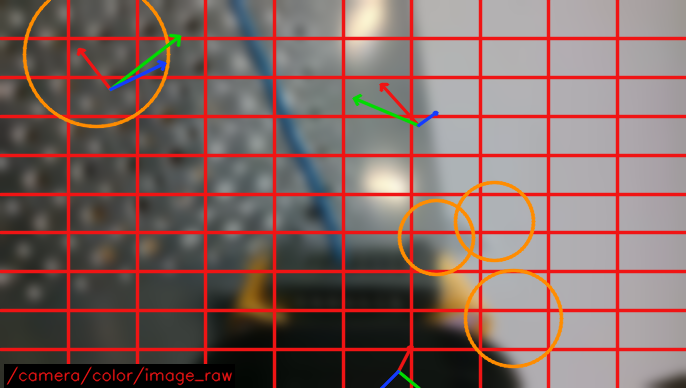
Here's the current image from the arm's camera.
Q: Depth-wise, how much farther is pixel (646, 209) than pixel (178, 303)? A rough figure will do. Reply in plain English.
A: Roughly 0.08 metres farther from the camera.
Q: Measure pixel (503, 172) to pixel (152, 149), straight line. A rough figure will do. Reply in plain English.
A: Straight line: 0.20 metres.
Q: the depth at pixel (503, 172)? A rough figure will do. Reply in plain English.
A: Its depth is about 0.29 metres.
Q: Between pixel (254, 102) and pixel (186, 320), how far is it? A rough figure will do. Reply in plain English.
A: Approximately 0.11 metres.
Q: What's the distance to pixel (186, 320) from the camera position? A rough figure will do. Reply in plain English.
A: The camera is 0.24 metres from pixel (186, 320).
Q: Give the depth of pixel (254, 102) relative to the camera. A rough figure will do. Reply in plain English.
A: The camera is 0.24 metres from pixel (254, 102).
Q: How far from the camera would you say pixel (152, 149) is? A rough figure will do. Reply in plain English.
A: 0.23 metres or so.
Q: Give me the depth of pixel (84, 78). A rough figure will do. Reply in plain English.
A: About 0.22 metres from the camera.
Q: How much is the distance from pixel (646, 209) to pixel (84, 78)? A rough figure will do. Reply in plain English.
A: Just about 0.34 metres.
